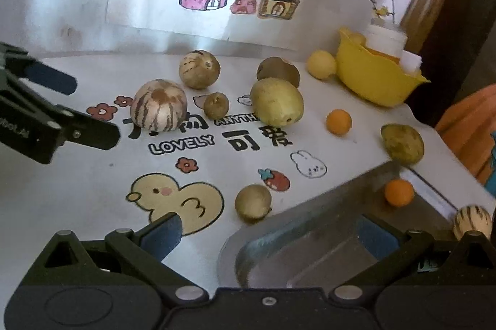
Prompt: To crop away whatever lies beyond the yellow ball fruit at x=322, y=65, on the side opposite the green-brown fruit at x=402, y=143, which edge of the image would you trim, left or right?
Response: left

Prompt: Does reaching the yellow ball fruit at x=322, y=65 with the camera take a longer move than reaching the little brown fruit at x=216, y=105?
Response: yes

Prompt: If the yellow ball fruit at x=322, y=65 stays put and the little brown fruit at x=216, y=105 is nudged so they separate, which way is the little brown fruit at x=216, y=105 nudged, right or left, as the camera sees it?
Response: left

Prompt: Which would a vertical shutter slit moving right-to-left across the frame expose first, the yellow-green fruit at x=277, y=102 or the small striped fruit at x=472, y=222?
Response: the small striped fruit

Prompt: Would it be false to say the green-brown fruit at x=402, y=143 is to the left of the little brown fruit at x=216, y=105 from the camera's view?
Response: yes

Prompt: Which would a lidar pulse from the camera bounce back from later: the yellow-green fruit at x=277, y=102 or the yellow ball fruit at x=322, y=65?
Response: the yellow ball fruit

